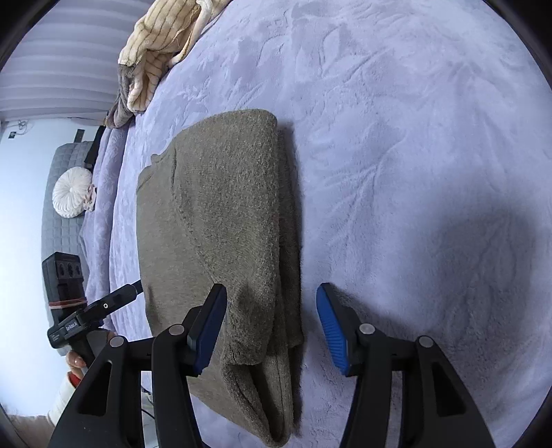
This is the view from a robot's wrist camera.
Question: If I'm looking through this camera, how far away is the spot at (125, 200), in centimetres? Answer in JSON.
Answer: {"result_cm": 42.1}

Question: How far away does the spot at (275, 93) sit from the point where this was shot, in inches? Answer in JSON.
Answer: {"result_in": 5.0}

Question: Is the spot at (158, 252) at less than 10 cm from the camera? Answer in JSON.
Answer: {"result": false}

